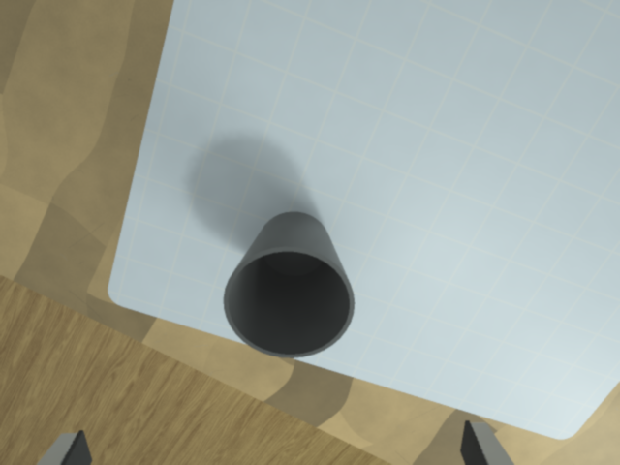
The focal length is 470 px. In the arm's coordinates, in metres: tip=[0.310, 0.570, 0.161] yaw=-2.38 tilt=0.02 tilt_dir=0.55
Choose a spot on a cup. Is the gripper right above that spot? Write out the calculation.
Cup: at (290, 290)
Where the gripper would land: (298, 187)
Offset right in the image ≈ -0.008 m
Offset up in the image ≈ -0.075 m
Image right, in the arm's axes = (cos(yaw), sin(yaw)) = (cos(-2.38), sin(-2.38)) = (-0.724, -0.690)
Image up, in the arm's axes = (-sin(yaw), cos(yaw)) = (0.690, -0.724)
Move = offset right × image right + offset up × image up = -0.008 × (-0.724, -0.690) + (-0.075) × (0.690, -0.724) = (-0.046, 0.060) m
New position = tip + move = (0.310, 0.570) + (-0.046, 0.060) = (0.264, 0.630) m
Length of the move = √((-0.046)² + 0.060²) = 0.076 m
Lined up (within 0.02 m)? 0.076 ≥ 0.02, so no
